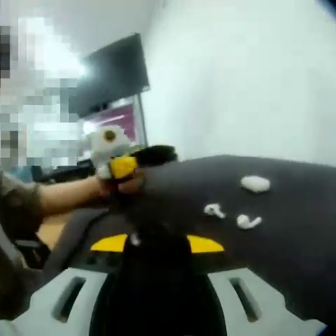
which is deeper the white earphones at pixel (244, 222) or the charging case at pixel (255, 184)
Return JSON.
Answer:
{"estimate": "charging case"}
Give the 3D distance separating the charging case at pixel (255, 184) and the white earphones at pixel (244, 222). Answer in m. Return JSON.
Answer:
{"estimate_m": 0.122}
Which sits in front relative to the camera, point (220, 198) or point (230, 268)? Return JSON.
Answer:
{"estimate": "point (230, 268)"}
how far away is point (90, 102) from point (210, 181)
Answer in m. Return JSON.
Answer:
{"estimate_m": 0.800}
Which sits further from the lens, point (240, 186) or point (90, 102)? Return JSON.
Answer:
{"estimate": "point (90, 102)"}
